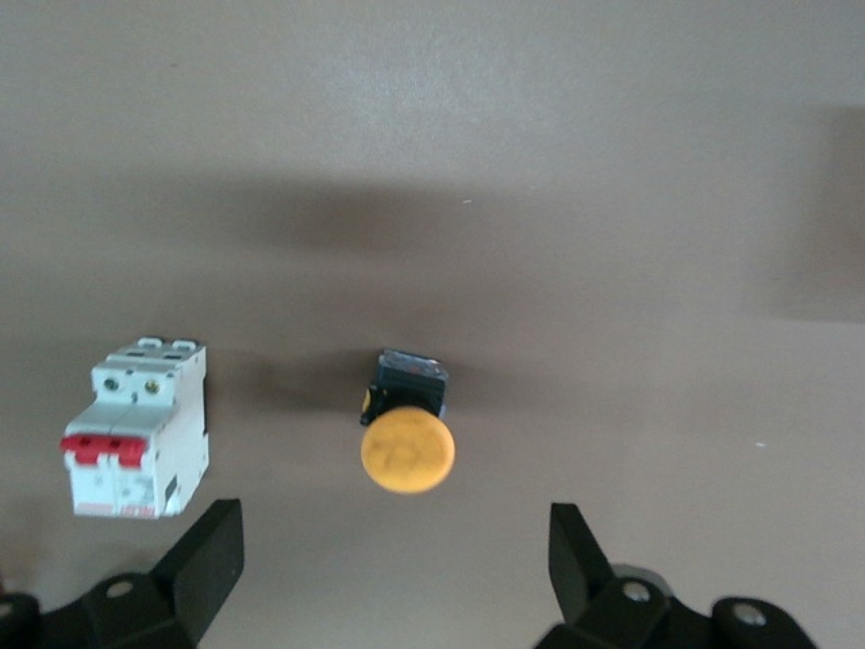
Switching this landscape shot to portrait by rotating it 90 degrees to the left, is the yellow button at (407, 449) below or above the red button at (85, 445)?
above
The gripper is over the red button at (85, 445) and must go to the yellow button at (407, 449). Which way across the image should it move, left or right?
right
